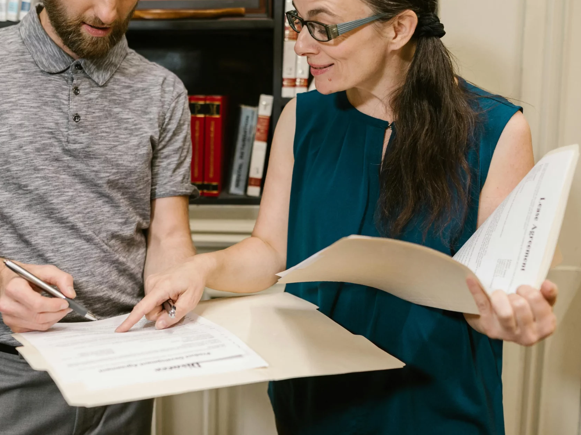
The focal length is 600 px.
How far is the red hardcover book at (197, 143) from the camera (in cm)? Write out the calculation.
Edge pixels: (197, 95), (199, 190)
Physical size ~ 29.4 cm
Apparent size = sqrt((199 - 197)**2 + (190 - 95)**2) = 95 px
Distance = focal length * physical size / apparent size = 600 * 29.4 / 95 = 185.7 cm
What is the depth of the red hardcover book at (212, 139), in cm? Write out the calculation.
Edge pixels: (216, 95), (210, 196)
Physical size ~ 31.4 cm
Apparent size = sqrt((216 - 210)**2 + (196 - 95)**2) = 101 px
Distance = focal length * physical size / apparent size = 600 * 31.4 / 101 = 186.5 cm
